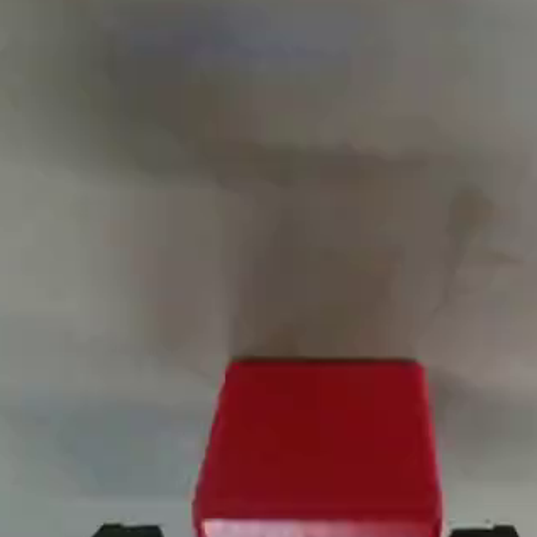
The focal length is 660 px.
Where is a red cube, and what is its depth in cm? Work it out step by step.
Position in the image: (319, 490)
Opposite edges: (195, 502), (439, 502)
Span in the image = 439 - 195 = 244 px
Physical span ≈ 4.8 cm
Distance = focal length * physical span / span in the image = 660 * 4.8 / 244 = 13.0 cm
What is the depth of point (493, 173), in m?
0.137
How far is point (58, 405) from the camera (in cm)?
17.4
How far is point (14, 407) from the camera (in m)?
0.174
